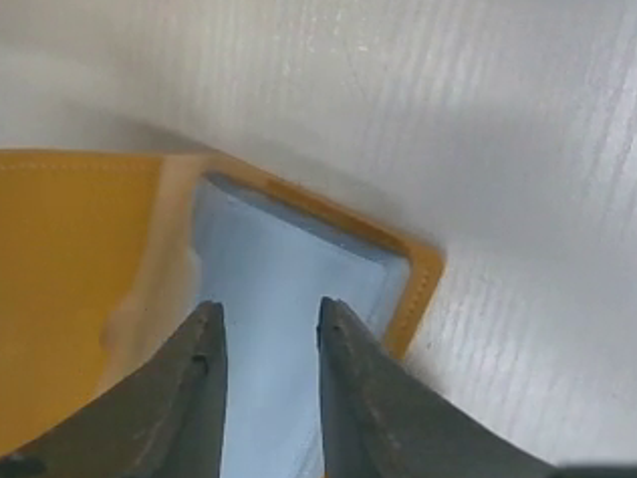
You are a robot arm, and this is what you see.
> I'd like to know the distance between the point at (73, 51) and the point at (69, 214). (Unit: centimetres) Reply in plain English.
It comes to 8.4 centimetres.
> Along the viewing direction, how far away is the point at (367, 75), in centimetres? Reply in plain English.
Approximately 23.5 centimetres.
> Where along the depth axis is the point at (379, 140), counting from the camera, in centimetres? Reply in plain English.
23.8 centimetres, roughly.
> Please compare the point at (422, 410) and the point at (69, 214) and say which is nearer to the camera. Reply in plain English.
The closer one is the point at (422, 410).
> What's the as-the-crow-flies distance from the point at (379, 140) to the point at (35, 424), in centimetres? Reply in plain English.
I'd say 12.8 centimetres.
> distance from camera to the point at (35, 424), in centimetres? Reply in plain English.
21.5 centimetres, roughly.
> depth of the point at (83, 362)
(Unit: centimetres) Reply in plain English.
It's about 22.2 centimetres away.
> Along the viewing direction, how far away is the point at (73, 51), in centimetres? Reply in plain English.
Its depth is about 25.5 centimetres.
